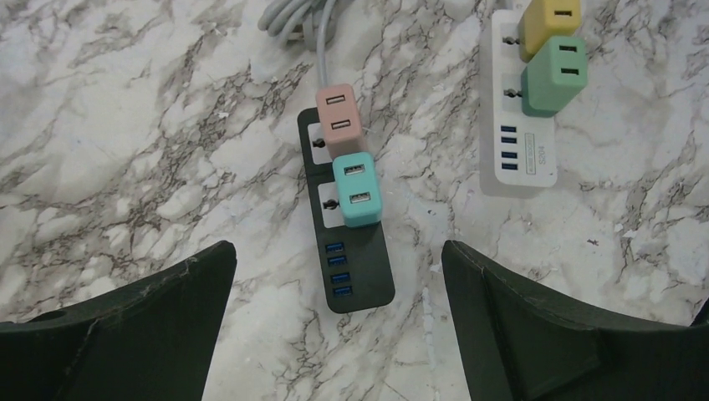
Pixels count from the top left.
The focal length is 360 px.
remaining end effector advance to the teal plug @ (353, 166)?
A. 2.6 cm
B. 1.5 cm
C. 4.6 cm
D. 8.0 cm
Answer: D. 8.0 cm
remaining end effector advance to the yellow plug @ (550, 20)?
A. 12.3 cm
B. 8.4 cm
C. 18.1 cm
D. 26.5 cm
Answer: C. 18.1 cm
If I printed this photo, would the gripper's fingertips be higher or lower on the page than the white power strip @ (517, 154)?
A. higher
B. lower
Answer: B. lower
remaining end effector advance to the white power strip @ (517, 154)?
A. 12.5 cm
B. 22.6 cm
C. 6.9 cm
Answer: A. 12.5 cm
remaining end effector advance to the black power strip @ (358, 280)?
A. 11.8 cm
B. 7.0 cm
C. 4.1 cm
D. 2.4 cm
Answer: C. 4.1 cm
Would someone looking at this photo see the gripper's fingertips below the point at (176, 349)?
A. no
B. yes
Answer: A. no
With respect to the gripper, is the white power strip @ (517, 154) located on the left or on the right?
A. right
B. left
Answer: A. right
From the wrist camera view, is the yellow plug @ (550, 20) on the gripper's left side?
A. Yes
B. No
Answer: B. No
